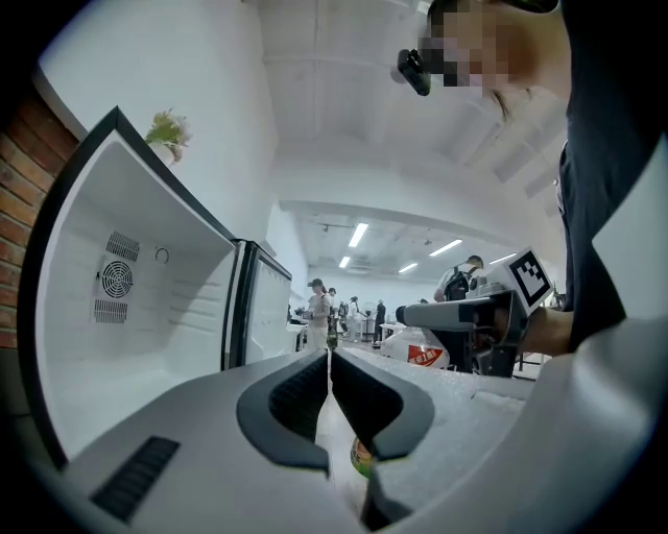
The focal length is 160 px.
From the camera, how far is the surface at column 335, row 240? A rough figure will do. Around 4.3 m.
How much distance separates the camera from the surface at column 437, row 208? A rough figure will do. Around 1.8 m.
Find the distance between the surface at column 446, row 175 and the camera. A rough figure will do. Around 1.9 m.
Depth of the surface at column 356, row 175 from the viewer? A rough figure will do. Around 1.8 m.
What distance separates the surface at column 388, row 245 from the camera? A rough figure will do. Around 4.3 m.
